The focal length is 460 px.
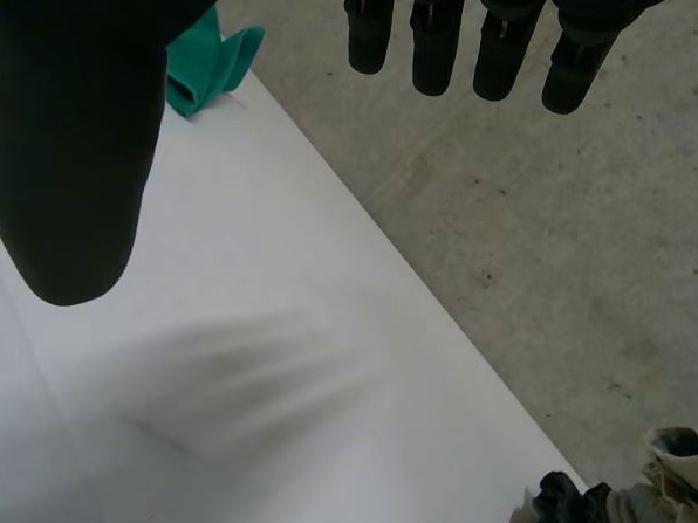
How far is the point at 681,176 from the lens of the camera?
533 mm

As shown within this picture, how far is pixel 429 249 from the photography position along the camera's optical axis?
2.233ft

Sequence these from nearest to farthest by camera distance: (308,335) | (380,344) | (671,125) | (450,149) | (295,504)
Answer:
(295,504), (308,335), (380,344), (671,125), (450,149)

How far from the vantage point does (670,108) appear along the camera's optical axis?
538 mm

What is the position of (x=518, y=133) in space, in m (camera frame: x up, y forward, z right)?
(0.173, 0.620, 0.229)

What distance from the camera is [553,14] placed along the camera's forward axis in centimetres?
59.6

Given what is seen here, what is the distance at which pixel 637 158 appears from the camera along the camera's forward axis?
55.4cm

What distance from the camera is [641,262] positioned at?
1.812 ft

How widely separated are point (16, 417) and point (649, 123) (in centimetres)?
65.4

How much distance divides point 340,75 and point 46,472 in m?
0.707

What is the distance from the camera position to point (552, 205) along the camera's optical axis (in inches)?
23.63

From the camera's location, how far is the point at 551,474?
0.397m

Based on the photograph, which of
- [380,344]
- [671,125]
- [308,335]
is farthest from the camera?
[671,125]

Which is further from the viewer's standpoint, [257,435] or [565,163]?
[565,163]

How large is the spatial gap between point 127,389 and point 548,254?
1.763 feet

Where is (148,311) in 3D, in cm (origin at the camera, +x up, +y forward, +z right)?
(-2.8, 25.3, -11.0)

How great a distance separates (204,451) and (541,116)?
0.578 meters

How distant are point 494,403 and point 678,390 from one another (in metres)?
0.215

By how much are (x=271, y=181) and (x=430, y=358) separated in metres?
0.258

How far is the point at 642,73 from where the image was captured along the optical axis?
551mm

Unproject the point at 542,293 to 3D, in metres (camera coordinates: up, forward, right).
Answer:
(-0.041, 0.606, 0.255)

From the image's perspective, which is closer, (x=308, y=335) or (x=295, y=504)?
(x=295, y=504)

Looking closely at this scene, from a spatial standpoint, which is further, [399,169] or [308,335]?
[399,169]
